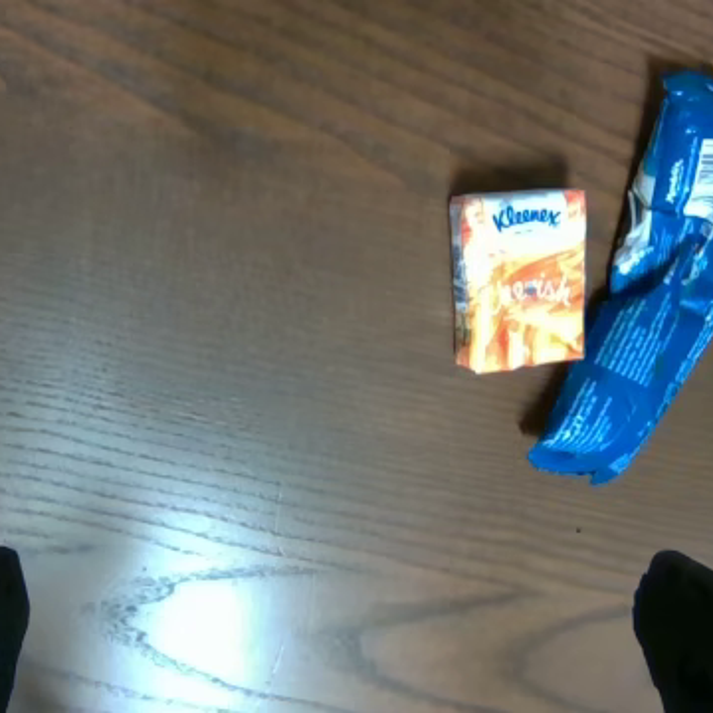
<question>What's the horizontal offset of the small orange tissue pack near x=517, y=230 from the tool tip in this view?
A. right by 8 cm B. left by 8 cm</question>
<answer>A. right by 8 cm</answer>
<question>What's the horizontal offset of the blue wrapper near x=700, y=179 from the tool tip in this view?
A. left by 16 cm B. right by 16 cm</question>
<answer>B. right by 16 cm</answer>
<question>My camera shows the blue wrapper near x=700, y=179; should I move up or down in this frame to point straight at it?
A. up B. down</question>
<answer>A. up</answer>
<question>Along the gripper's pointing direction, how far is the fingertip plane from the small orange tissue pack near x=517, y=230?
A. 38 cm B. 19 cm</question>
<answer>B. 19 cm</answer>
